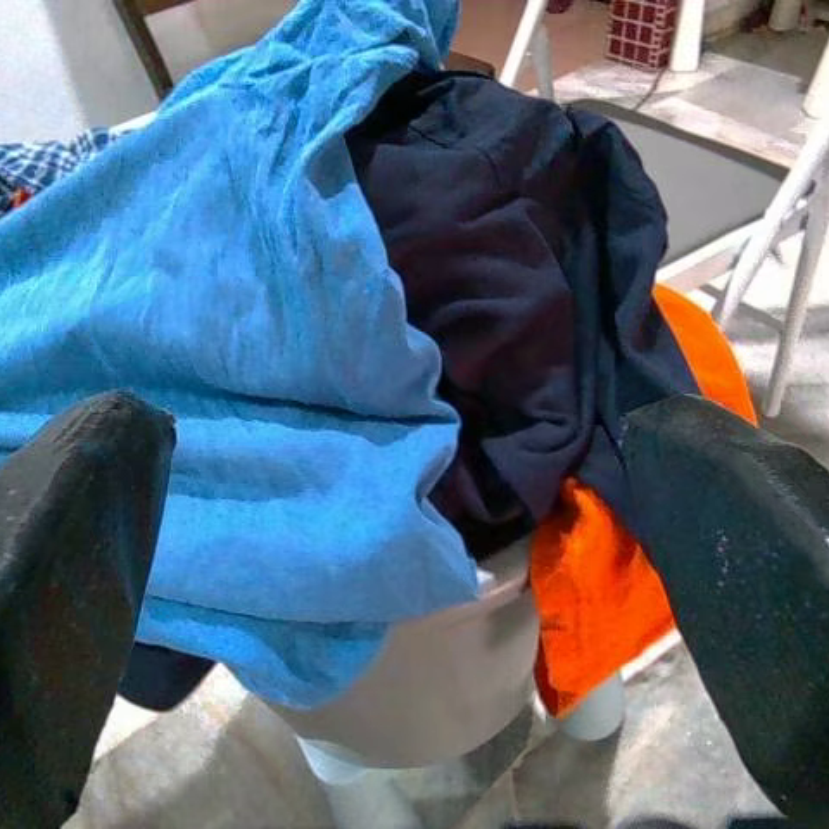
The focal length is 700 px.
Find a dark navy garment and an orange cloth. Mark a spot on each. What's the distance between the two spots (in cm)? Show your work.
Dark navy garment: pixel (515, 202), depth: about 23.5 cm
Orange cloth: pixel (603, 603), depth: about 22.9 cm
Gap across the image: about 13.5 cm
Depth gap = 23.5 - 22.9 = 0.6 cm
Distance = sqrt(gap across the image^2 + depth gap^2) = sqrt(13.5^2 + 0.6^2) = 13.5 cm
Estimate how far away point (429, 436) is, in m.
0.21
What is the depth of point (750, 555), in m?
0.07
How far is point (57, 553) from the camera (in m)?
0.07
